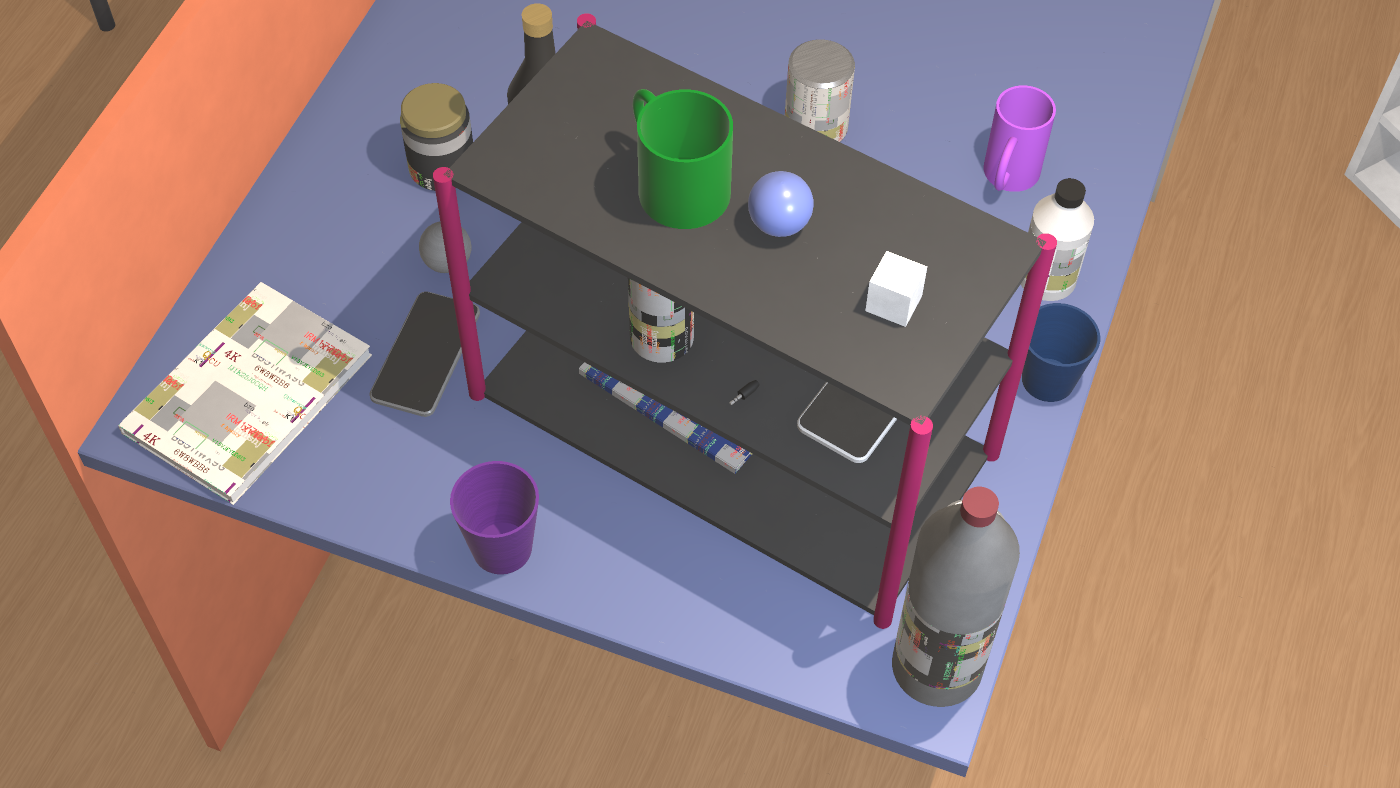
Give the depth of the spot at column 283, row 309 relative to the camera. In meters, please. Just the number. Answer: 2.03
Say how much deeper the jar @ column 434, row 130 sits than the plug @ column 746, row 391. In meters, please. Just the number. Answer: 0.29
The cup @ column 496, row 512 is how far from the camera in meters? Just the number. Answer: 1.89
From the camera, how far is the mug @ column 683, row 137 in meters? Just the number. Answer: 1.69
